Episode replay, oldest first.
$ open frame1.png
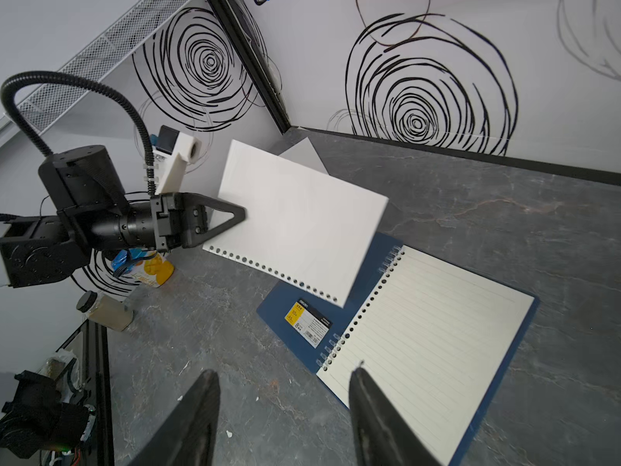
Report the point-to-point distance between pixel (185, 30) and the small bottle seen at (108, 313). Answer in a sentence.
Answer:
The distance is about 63.2 cm.
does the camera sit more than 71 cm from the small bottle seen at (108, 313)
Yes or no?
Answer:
No.
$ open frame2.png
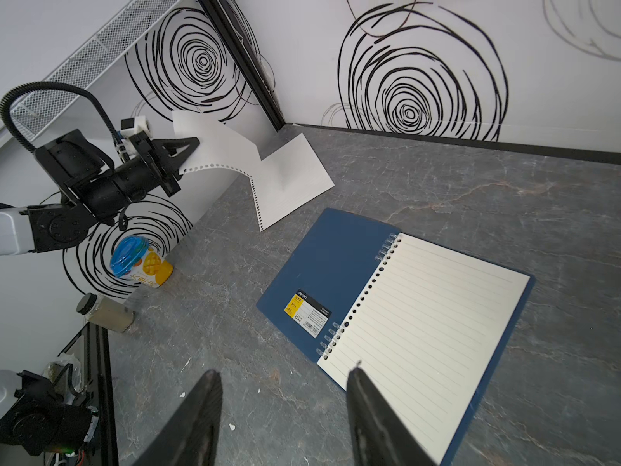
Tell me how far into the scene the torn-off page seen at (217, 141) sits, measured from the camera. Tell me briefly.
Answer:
Roughly 48.5 cm.
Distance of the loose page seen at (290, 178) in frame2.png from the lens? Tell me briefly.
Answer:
Depth: 59.9 cm.
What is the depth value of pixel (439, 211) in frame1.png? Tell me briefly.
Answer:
About 40.2 cm.
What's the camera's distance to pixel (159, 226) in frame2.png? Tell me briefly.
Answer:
About 69.1 cm from the camera.
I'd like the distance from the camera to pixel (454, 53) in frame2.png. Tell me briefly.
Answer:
Depth: 39.4 cm.
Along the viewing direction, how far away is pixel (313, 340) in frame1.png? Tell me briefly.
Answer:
Close to 36.5 cm.
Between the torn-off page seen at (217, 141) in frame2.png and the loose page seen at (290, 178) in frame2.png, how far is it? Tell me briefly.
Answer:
Looks like 18.1 cm.
